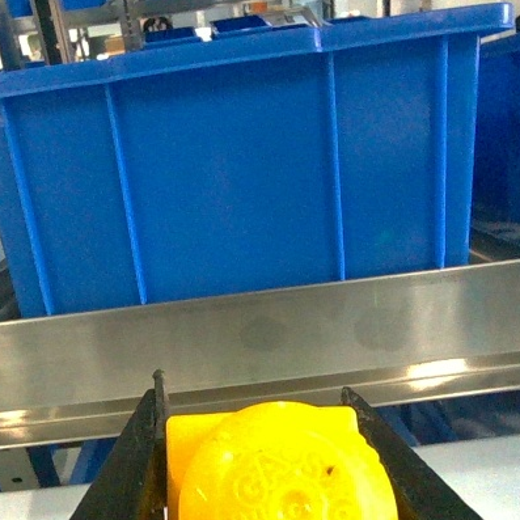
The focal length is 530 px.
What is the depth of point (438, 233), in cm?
34.2
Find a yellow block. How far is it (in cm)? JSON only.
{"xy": [283, 508], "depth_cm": 6.4}
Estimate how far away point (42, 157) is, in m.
0.330
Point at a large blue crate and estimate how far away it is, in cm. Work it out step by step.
Location: (291, 156)
Edges: (222, 38), (253, 290)
Size in the image = √((253 - 222)² + (290 - 38)²) = 254 px
Physical size ≈ 15.5 cm
Distance = focal length × physical size / size in the image = 530 × 15.5 / 254 = 32.3 cm
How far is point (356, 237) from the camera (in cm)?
34.5
